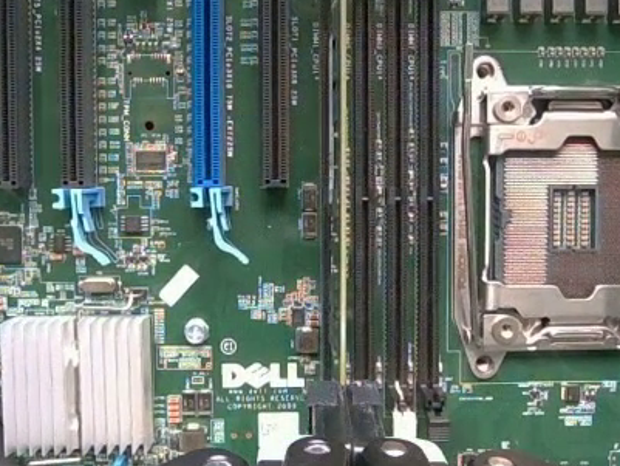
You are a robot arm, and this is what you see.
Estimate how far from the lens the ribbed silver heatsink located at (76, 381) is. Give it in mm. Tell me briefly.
192mm or so.
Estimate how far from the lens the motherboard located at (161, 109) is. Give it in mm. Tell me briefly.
194mm or so.
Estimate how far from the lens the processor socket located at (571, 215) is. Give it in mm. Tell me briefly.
198mm or so.
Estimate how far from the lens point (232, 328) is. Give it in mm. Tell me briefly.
200mm or so.
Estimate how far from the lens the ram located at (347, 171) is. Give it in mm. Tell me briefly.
193mm or so.
